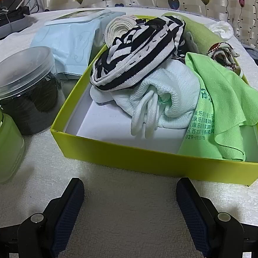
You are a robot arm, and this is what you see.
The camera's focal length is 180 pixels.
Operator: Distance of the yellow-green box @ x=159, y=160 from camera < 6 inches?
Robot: yes
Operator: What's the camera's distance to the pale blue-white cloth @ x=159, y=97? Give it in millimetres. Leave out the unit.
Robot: 123
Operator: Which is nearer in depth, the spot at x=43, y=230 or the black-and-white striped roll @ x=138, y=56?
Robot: spot at x=43, y=230
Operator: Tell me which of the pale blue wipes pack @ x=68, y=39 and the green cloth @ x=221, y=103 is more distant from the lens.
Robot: pale blue wipes pack
